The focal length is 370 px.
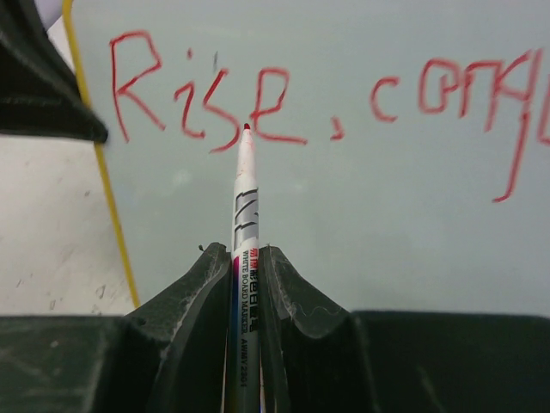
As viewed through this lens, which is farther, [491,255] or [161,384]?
[491,255]

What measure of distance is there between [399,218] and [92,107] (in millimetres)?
225

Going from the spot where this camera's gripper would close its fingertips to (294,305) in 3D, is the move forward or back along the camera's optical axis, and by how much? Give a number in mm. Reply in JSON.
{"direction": "back", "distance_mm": 66}

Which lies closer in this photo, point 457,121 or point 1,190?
point 457,121

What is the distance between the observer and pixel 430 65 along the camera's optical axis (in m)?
0.207

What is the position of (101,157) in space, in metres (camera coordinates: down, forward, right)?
(-0.037, 0.274, -0.131)

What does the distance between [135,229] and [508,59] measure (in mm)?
265

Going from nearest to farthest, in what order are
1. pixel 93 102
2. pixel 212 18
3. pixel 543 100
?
pixel 543 100 → pixel 212 18 → pixel 93 102

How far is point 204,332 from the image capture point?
62 millimetres

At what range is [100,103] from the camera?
25.8cm

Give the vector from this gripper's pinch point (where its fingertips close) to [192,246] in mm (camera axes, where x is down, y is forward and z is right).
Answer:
(13, 136, -52)

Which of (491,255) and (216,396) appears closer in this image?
(216,396)

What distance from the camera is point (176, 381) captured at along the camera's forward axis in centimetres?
5.0

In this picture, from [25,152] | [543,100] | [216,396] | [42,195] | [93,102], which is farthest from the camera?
[25,152]

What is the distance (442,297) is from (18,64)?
0.317 meters

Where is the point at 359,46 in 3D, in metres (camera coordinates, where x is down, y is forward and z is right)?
(-0.089, 0.211, 0.047)

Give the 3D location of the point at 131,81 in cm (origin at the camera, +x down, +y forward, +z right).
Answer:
(-8.5, 24.7, -9.8)

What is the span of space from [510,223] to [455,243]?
0.105 feet

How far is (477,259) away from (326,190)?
0.337ft

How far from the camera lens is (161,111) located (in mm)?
251

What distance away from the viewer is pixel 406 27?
0.665 ft

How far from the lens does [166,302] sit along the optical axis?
8.3 centimetres

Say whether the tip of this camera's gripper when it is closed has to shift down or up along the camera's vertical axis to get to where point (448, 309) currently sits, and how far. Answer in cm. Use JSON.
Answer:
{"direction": "down", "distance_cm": 5.2}

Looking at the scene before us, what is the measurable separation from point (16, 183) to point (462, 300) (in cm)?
55.9

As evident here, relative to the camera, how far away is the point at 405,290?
261 mm

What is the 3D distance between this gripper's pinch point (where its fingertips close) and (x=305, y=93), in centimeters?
12.0

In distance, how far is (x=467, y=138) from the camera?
21.6 centimetres
